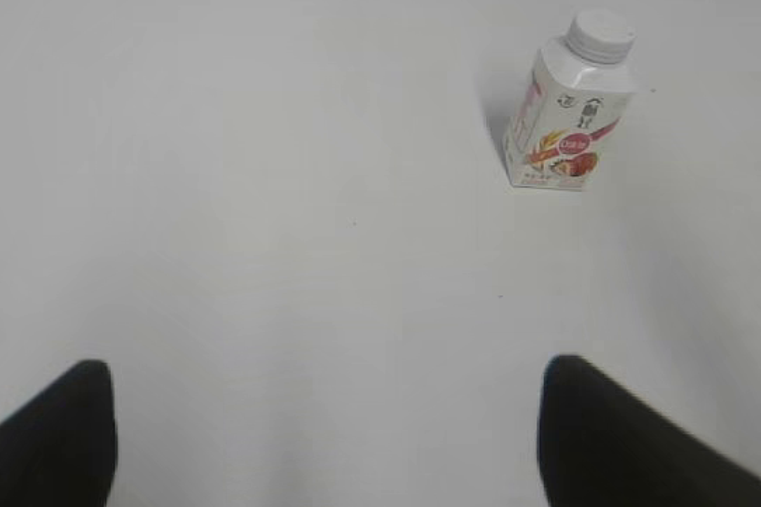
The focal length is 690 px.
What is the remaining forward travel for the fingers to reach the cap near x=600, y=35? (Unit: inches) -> 13.5 in.
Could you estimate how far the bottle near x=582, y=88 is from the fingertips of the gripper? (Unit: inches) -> 14.9 in.
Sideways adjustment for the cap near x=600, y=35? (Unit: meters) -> 0.174 m to the right.
